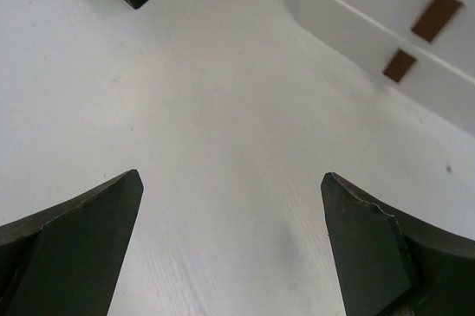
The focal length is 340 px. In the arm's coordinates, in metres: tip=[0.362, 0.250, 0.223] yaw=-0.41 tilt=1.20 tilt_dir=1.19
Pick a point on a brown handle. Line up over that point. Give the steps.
Brown handle: pixel (442, 8)
Spot straight below the gripper: (253, 221)
Gap right in the picture ≈ 0.144 m
Gap up in the picture ≈ 0.140 m
Picture right, in the arm's axes = (cos(yaw), sin(yaw)) = (cos(-0.41), sin(-0.41)) = (0.917, -0.399)
Picture up, in the arm's axes = (-sin(yaw), cos(yaw)) = (0.399, 0.917)
Move = gap right × picture right + gap up × picture up = 0.144 × (0.917, -0.399) + 0.140 × (0.399, 0.917) = (0.188, 0.071) m
Goal = tip + move = (0.362, 0.250) + (0.188, 0.071) = (0.550, 0.321) m
Length of the move = √(0.188² + 0.071²) = 0.201 m
Lined up to begin with (within 0.02 m)? 0.201 ≥ 0.02, so no
